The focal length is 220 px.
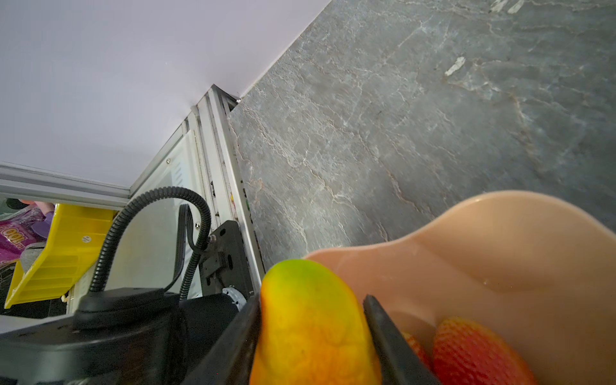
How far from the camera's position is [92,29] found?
0.26 metres

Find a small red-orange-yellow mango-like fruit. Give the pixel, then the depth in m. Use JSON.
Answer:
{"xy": [310, 327], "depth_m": 0.070}

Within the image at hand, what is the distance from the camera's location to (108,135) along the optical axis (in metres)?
0.36

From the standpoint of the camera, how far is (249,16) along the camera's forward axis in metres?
0.30

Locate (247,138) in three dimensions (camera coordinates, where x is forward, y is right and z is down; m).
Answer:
(0.283, -0.083, -0.059)

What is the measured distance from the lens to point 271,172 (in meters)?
0.25

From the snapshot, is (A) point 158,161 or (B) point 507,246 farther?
(A) point 158,161

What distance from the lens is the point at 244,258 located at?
23.2cm

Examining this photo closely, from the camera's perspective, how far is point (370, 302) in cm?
8.7

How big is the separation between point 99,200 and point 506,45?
607mm

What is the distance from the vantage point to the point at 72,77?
28.7cm

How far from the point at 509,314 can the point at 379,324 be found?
81mm

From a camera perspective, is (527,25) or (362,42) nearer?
(527,25)

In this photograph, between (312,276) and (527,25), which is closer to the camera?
(312,276)

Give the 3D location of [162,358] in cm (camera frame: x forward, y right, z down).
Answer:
(11.5, -8.0, 8.7)

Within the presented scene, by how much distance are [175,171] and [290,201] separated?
0.25m

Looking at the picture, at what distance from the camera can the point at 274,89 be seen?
0.27 m

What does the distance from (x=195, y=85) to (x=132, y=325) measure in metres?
0.34
